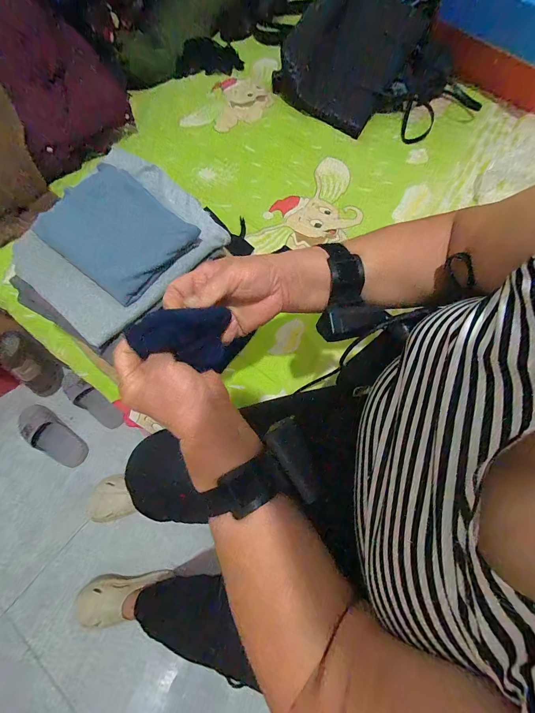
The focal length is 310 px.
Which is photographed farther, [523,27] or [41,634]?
[41,634]

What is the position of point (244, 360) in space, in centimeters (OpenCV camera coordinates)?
(-4.2, 0.7, 55.0)

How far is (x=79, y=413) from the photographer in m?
1.081

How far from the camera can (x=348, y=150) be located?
0.745m

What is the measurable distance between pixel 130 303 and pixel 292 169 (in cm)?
54.5

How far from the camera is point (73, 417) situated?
1.067 meters

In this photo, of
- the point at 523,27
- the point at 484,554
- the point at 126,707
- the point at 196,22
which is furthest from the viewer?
the point at 196,22

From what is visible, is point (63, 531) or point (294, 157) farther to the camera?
point (63, 531)

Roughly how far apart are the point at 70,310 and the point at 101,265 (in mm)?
79

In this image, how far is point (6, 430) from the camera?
1.108 meters

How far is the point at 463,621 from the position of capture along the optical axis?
14.2 centimetres

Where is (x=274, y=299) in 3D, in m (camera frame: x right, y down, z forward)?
(0.008, -0.060, 0.320)

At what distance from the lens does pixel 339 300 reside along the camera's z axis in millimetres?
324

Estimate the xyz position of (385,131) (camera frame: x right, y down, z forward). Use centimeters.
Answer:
(29.7, -56.7, 78.0)

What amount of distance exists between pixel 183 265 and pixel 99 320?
0.139 metres

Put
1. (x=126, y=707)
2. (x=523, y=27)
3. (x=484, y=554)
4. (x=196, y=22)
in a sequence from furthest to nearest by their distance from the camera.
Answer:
(x=196, y=22)
(x=126, y=707)
(x=523, y=27)
(x=484, y=554)

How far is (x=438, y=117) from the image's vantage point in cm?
83.4

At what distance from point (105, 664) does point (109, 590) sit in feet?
0.838

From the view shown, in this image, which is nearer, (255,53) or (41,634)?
(41,634)

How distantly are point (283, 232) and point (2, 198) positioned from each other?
625 mm

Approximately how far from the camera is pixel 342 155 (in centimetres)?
74.1

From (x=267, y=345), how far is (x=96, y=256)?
0.298 meters

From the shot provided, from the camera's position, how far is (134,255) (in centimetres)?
44.3
